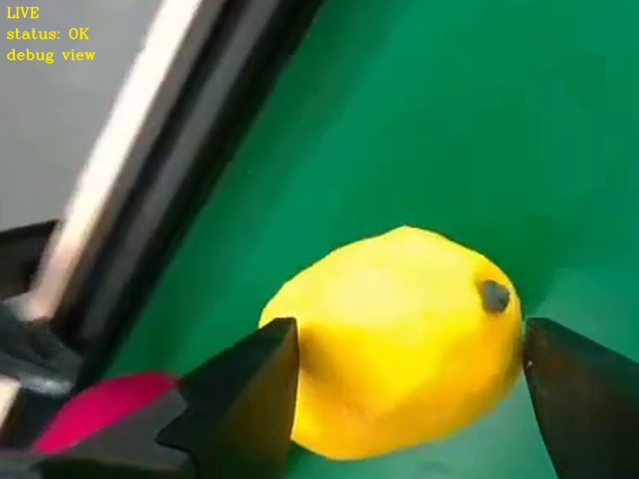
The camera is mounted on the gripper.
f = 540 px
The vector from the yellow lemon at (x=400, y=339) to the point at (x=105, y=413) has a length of 86 millimeters.
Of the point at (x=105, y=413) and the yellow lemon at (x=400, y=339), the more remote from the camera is the point at (x=105, y=413).
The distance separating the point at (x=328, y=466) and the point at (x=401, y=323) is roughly 88 millimeters.
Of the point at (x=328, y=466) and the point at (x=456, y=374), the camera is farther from the point at (x=328, y=466).
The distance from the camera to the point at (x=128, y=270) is 176 millimeters.
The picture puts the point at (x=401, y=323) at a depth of 102 millimeters.
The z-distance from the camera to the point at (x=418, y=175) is 137 millimeters.
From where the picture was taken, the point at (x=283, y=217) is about 159 millimeters away.
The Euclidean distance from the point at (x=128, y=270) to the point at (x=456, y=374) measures 115 millimeters.
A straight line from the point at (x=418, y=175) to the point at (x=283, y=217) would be 43 millimeters long.
